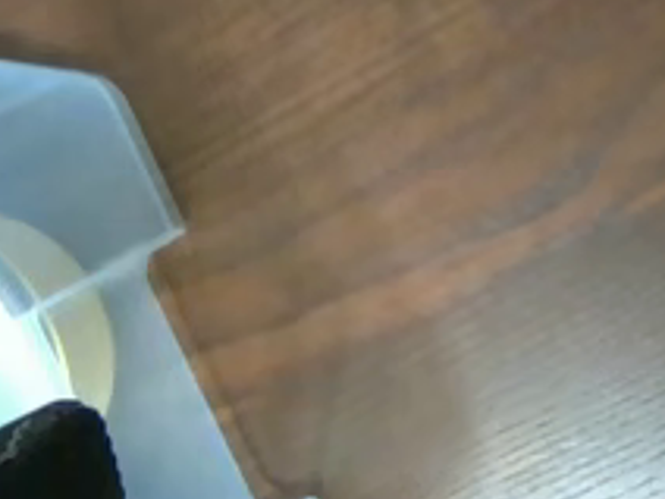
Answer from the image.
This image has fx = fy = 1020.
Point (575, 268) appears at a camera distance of 13.1 inches.
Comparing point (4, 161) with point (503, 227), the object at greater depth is point (4, 161).
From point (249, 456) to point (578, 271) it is 5.4 inches.
